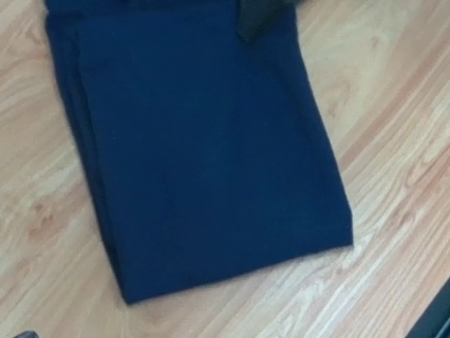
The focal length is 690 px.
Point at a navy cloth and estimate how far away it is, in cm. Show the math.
Pixel: (213, 177)
Edges: (75, 137), (305, 72)
Span in pixels = sqrt((305 - 75)^2 + (137 - 72)^2) = 239 px
Physical span ≈ 18.9 cm
Depth = focal length * physical span / span in pixels = 690 * 18.9 / 239 = 54.6 cm
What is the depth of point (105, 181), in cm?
51.5
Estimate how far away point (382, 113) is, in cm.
56.6
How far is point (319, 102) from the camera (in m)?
0.557
